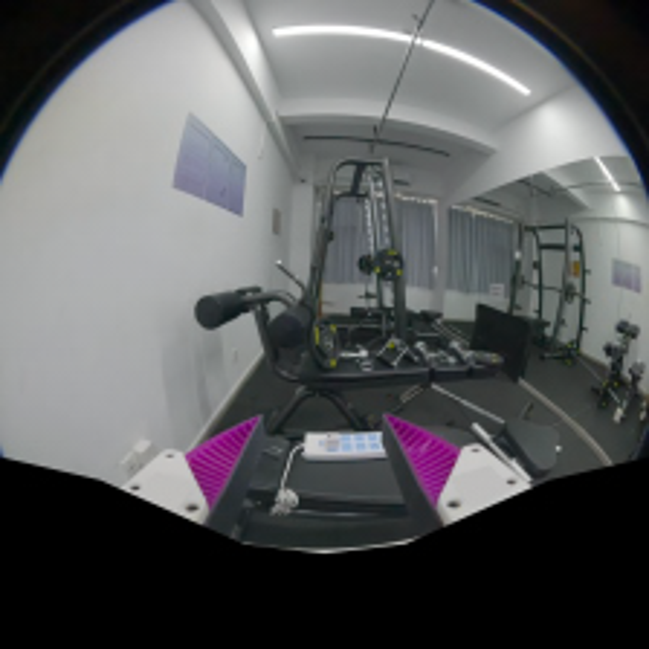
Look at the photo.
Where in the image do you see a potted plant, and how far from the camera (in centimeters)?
There isn't a potted plant in this view.
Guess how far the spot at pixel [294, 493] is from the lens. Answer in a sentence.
The spot at pixel [294, 493] has a depth from the camera of 54 cm.
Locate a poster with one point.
[210, 166]
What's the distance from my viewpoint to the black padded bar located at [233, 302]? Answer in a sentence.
The scene depth at the black padded bar located at [233, 302] is 109 cm.
